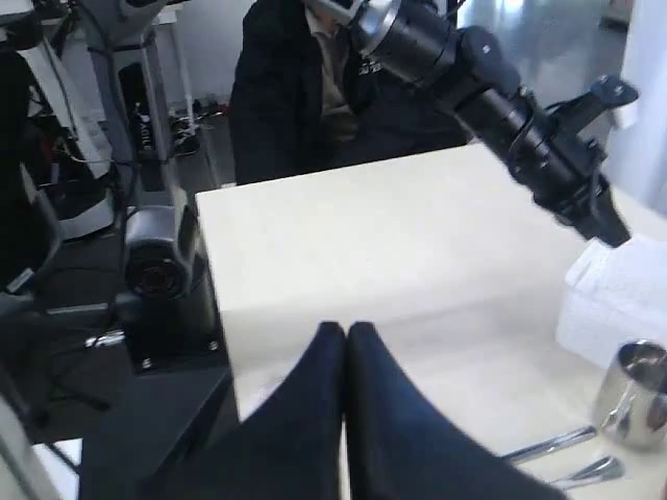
**Question:** Identify whichever of the spot at (271, 442) and the spot at (196, 156) lies farther from the camera.
**Answer:** the spot at (196, 156)

**Question:** Can you tell how far the spot at (392, 194) is from the camera, in centimetres?
**Answer:** 87.8 cm

**Question:** Verify: the spot at (610, 469) has smaller depth from the camera than the spot at (482, 158).
**Answer:** yes

**Question:** Of the spot at (188, 74) and the spot at (123, 400), is the latter farther from the camera?
**Answer:** no

